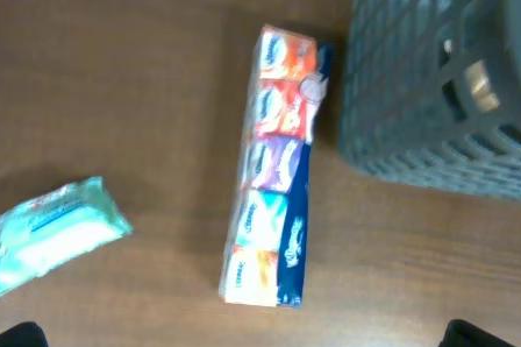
**From the camera's perspective, should a hand pushing the teal wipes packet at (71,220) sideways toward the gripper start on its left or right side?**
left

**Sweeping your gaze from the left side of the picture, which of the teal wipes packet at (71,220) or the wipes pack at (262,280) would you notice later?**
the wipes pack

